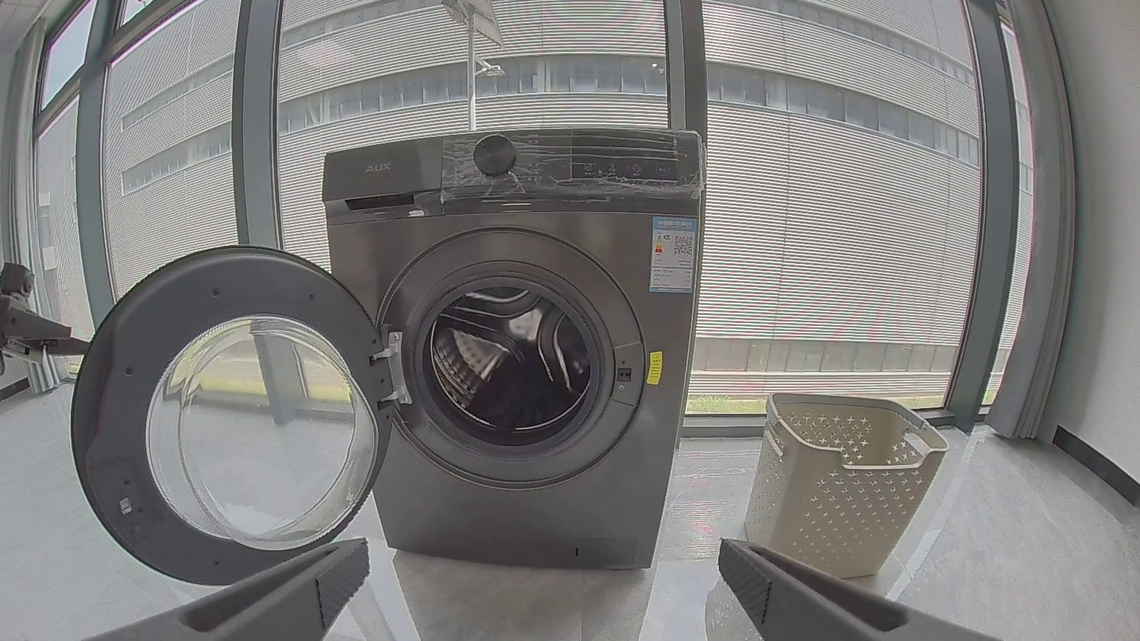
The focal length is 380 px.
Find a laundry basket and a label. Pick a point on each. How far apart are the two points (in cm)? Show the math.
Laundry basket: pixel (847, 468), depth: about 54.0 cm
Label: pixel (674, 233), depth: about 50.8 cm
Difference across the image: about 52.6 cm
Depth difference = 54.0 - 50.8 = 3.2 cm
Distance = sqrt(difference across the image^2 + depth difference^2) = sqrt(52.6^2 + 3.2^2) = 52.7 cm
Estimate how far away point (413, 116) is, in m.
1.089
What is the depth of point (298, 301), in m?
0.461
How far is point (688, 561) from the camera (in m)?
0.747
